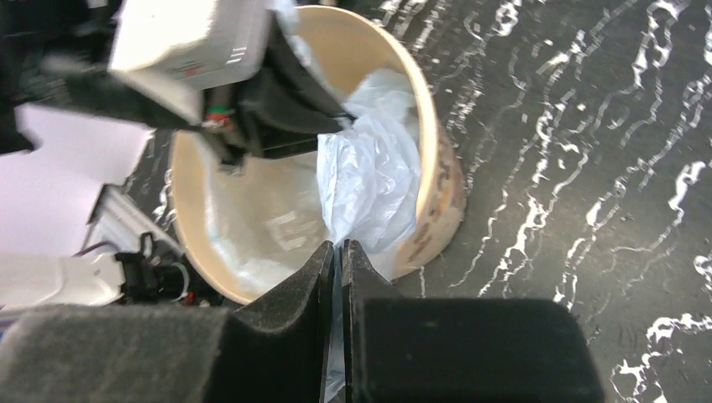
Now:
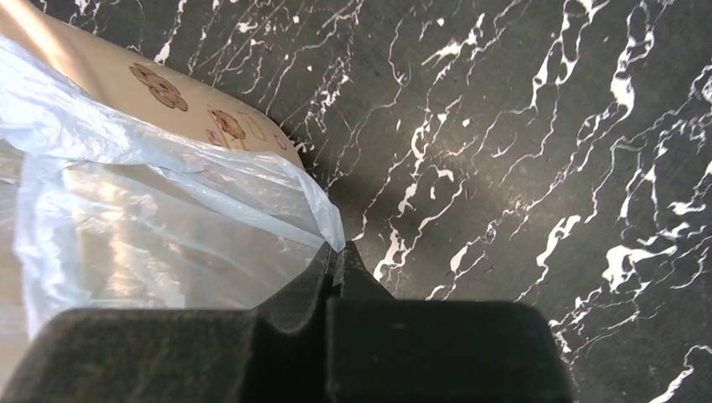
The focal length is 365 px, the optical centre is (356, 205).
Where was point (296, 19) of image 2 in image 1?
[436, 60]
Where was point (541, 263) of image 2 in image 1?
[674, 207]
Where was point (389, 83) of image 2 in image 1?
[513, 90]
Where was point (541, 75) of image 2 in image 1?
[641, 62]
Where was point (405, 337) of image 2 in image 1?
on the gripper
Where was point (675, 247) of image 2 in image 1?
out of view
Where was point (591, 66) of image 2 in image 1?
[684, 48]
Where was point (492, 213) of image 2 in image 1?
[619, 170]
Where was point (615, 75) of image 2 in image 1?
[710, 50]
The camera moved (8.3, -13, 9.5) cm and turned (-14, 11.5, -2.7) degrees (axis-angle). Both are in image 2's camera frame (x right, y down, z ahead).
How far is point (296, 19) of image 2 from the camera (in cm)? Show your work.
Match in image 1: (436, 60)
Lens distortion: small
Corrected for the turn = (436, 60) rotated by (14, -11.5, 2.7) degrees = (377, -48)
Disparity in x = 377 - 296 = 81 px
Pixels from centre = 377 - 356 = 21 px
Depth = (focal length * move right - pixels from centre * move ahead) / disparity = (365 * 8.3 - 21 * 9.5) / 81 = (3029.5 - 199.5) / 81 = 2830 / 81 = 34.9 cm
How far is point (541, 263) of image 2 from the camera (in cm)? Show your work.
Match in image 1: (674, 207)
Lens distortion: small
Corrected for the turn = (674, 207) rotated by (14, -11.5, 2.7) degrees = (570, 134)
Disparity in y = 134 - 263 = -129 px
Pixels from centre = 134 - 205 = -71 px
Depth = (focal length * move down - pixels from centre * move ahead) / disparity = (365 * (-13) - (-71) * 9.5) / (-129) = (-4745 - (-674.5)) / (-129) = -4070.5 / (-129) = 31.6 cm
